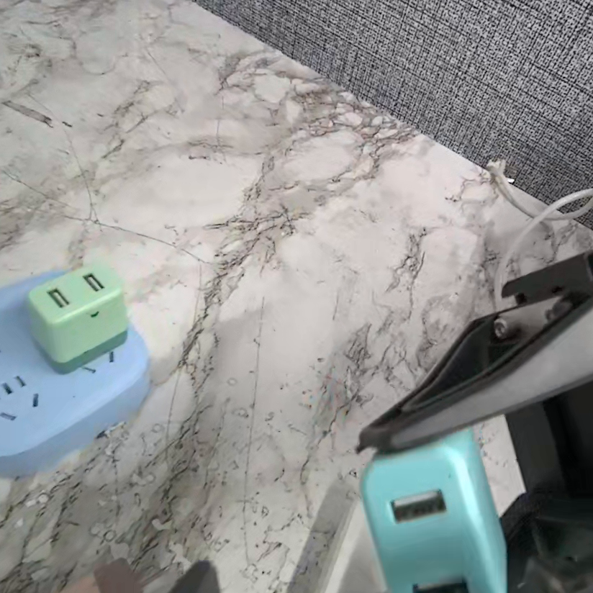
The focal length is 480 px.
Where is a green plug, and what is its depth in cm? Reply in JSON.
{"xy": [75, 305], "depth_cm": 24.2}
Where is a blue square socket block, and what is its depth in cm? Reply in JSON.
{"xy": [23, 413], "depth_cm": 25.0}
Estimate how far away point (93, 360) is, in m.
0.276
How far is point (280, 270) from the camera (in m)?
0.398
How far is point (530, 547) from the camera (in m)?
0.156
